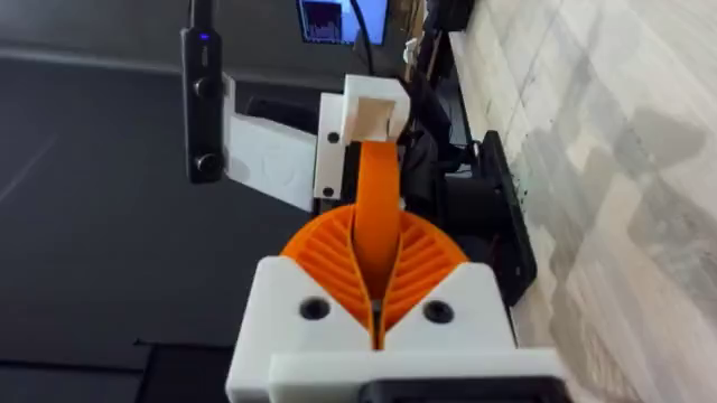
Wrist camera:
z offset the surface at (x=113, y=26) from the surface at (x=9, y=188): 0.477 m
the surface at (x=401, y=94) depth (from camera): 0.220 m
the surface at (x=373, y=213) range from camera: 0.146 m
